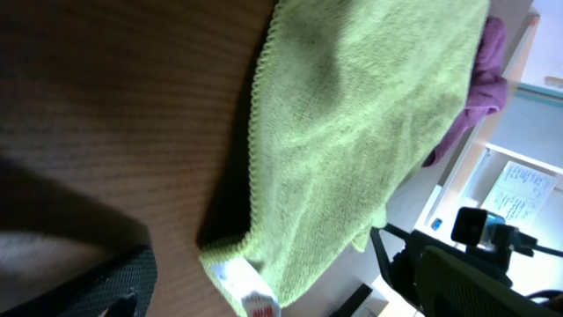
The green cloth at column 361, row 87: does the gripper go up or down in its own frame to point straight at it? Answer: up
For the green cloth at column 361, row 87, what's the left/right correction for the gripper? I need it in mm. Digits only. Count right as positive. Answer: 40
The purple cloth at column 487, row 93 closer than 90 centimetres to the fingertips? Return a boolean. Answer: true
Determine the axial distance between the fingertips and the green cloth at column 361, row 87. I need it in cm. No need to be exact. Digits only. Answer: 7
